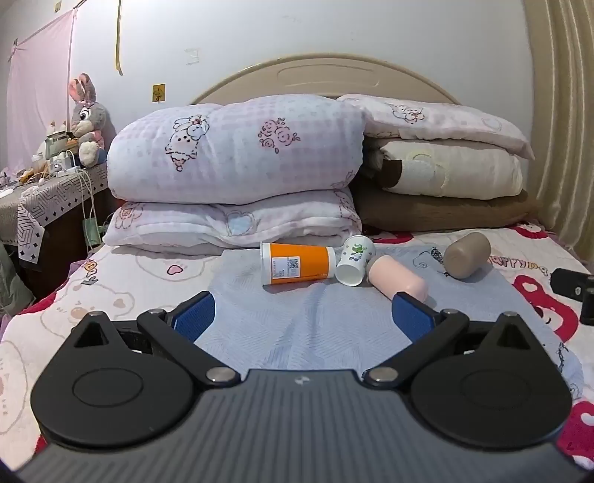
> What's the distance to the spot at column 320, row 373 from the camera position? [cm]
Approx. 6.1 cm.
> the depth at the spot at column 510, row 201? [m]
Approx. 0.702 m.
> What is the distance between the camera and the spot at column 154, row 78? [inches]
Approx. 42.5 in.
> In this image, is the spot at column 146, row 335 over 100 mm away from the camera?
No.
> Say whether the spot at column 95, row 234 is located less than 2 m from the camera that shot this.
Yes.
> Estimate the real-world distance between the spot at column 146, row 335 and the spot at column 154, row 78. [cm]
Approx. 143.0 cm.
